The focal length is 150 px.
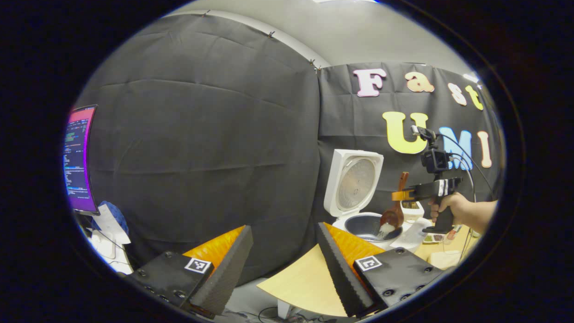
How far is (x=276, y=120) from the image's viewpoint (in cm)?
87.8

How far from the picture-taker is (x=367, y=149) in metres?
0.944

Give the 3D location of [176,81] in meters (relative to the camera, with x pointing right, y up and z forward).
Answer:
(-0.464, 0.385, 0.401)

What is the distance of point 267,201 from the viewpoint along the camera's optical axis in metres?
0.839

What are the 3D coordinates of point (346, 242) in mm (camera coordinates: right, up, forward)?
(51, -78, 101)

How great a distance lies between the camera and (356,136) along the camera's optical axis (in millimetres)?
1010

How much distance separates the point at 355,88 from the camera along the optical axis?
1.035 meters

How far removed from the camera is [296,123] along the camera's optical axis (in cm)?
101.4

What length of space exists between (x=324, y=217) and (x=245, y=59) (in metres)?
1.425

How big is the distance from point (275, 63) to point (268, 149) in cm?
72.6

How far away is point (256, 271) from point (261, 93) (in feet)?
4.420

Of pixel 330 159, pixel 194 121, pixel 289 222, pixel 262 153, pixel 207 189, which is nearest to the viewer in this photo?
pixel 194 121

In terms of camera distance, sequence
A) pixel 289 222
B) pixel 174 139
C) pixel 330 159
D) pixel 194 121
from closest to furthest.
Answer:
pixel 174 139 < pixel 194 121 < pixel 289 222 < pixel 330 159

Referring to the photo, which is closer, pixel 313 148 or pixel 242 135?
pixel 242 135

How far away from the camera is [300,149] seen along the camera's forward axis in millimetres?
1049

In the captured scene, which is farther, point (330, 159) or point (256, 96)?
point (330, 159)

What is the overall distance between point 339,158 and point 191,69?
2.466 feet

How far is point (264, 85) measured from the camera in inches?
30.93

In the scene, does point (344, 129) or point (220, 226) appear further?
point (344, 129)

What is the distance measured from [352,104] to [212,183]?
1.177 meters

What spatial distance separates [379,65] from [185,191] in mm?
1749

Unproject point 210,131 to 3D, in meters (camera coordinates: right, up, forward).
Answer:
(-0.332, 0.148, 0.570)

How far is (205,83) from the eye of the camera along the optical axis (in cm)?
50.8
